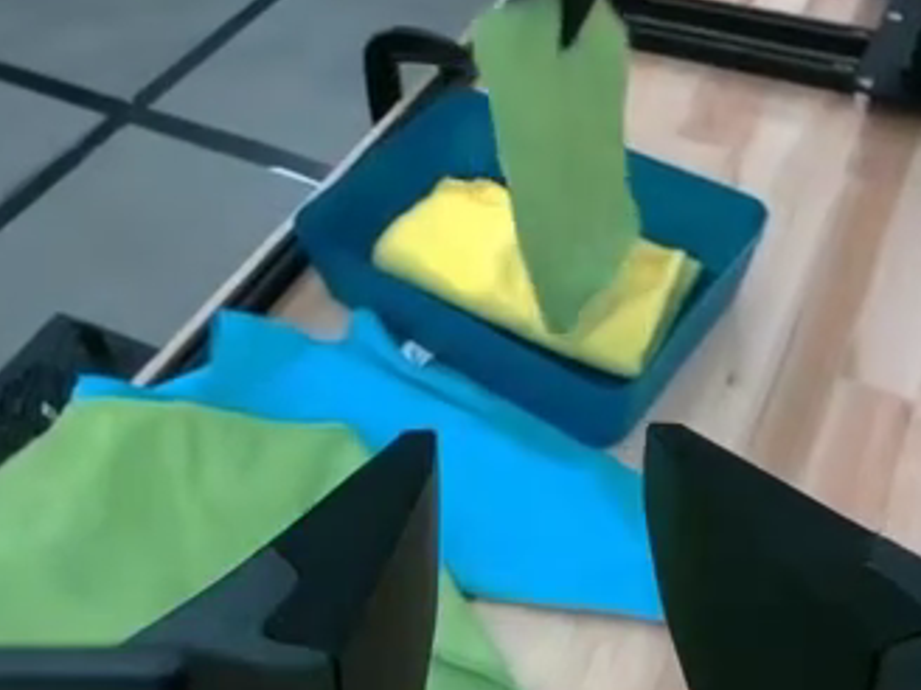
Question: In the image, does the gripper appear to the left of the light blue towel at pixel (546, 537)? Yes or no?
Answer: yes

Question: To line up with the green towel at pixel (551, 88), does the gripper go right or left?
Answer: right

Question: Is 200 mm of forward travel too little to carry the fingertips to the point where they line up with the green towel at pixel (551, 88)? Yes or no?
Answer: yes

Question: The light blue towel at pixel (546, 537) is the goal: which vertical direction on screen gets the green towel at pixel (551, 88) there?
Answer: down

Question: Hey, if I nudge the gripper 190 mm forward, are the fingertips going to end up short of the light blue towel at pixel (546, 537)? Yes or no?
Answer: yes

